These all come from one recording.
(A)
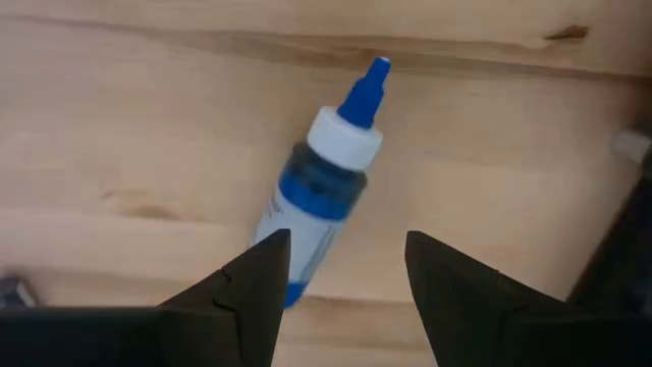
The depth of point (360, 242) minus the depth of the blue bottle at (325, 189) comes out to five centimetres.
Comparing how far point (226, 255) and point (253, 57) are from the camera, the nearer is point (253, 57).
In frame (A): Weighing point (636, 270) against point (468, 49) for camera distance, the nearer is point (468, 49).
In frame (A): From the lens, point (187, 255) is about nineteen centimetres away.
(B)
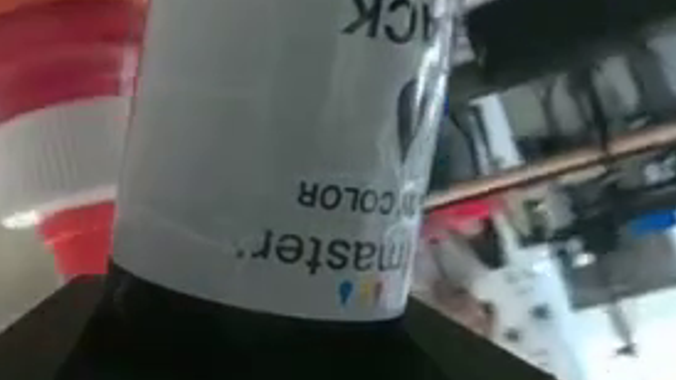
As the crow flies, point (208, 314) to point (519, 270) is three hundred twenty-eight centimetres.
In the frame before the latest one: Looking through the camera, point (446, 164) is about sixteen centimetres away.
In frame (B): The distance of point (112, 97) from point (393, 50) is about six centimetres.
